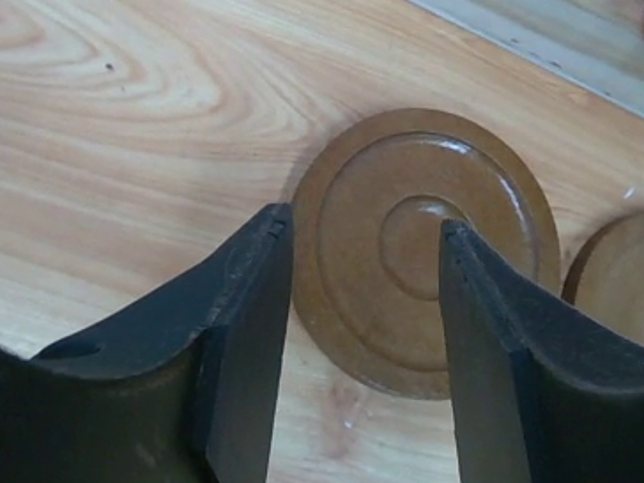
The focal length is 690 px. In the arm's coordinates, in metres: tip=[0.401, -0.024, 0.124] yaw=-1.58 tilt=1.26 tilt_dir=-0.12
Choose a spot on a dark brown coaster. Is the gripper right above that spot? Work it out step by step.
Dark brown coaster: pixel (411, 168)
Where the gripper would land: (270, 297)
Error right in the picture ≈ 0.049 m
Error up in the picture ≈ 0.050 m
Picture right, in the arm's axes = (cos(yaw), sin(yaw)) = (cos(-1.58), sin(-1.58)) = (-0.009, -1.000)
Picture up, in the arm's axes = (-sin(yaw), cos(yaw)) = (1.000, -0.009)
Move = error right × picture right + error up × picture up = 0.049 × (-0.009, -1.000) + 0.050 × (1.000, -0.009) = (0.050, -0.049) m
Target = tip + move = (0.401, -0.024) + (0.050, -0.049) = (0.451, -0.073) m
Length of the move = √(0.050² + (-0.049)²) = 0.070 m
Lined up (within 0.02 m)? 0.070 ≥ 0.02, so no
